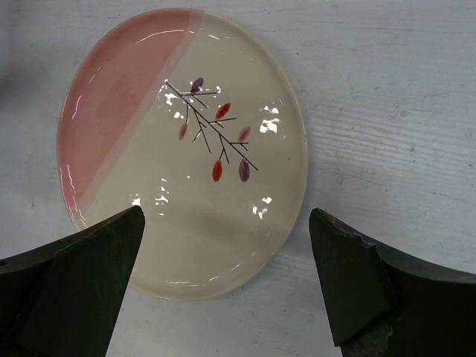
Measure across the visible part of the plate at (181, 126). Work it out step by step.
Real size ≈ 20.7 cm
Opposite edges: (90, 52), (278, 250)
Apparent size = √((278 − 90)² + (250 − 52)²) = 273 px
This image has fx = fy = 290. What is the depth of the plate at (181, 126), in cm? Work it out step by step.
Distance from the camera = focal length × real size ÷ apparent size = 290 × 20.7 ÷ 273 = 22.0 cm
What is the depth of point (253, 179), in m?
0.195
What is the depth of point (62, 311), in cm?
8.1
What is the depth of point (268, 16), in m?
0.207
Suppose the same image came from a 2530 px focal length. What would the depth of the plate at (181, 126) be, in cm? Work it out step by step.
Distance from the camera = focal length × real size ÷ apparent size = 2530 × 20.7 ÷ 273 = 191.8 cm
